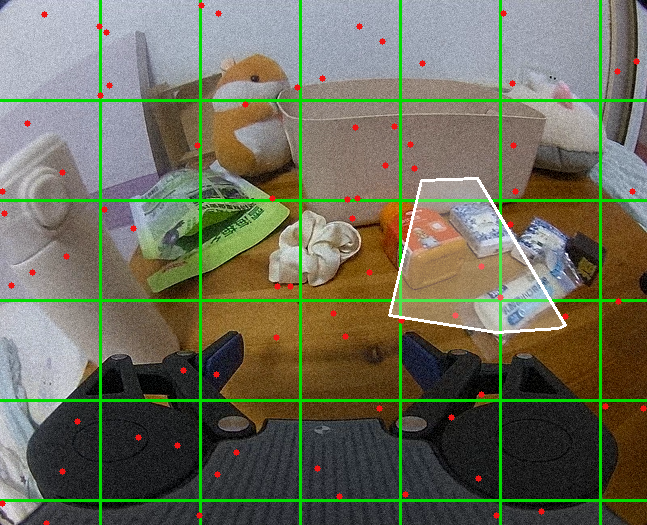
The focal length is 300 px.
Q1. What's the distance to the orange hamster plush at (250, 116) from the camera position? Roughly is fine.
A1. 32 centimeters

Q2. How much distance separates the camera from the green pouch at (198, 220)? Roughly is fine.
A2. 28 centimeters

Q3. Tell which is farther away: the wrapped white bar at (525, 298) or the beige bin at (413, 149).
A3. the beige bin

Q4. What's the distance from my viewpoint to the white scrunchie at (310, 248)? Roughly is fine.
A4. 23 centimeters

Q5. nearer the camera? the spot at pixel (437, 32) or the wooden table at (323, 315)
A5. the wooden table at (323, 315)

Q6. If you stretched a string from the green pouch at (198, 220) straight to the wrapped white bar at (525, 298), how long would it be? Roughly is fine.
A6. 30 centimeters

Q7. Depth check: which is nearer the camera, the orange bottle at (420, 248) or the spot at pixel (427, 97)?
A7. the orange bottle at (420, 248)

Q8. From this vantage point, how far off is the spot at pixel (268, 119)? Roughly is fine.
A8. 33 centimeters

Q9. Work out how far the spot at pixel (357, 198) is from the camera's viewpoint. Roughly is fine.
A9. 27 centimeters

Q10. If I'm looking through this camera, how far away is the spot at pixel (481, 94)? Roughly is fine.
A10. 35 centimeters

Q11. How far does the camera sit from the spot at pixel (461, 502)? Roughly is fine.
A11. 4 centimeters

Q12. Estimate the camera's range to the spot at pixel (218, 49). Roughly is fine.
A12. 43 centimeters

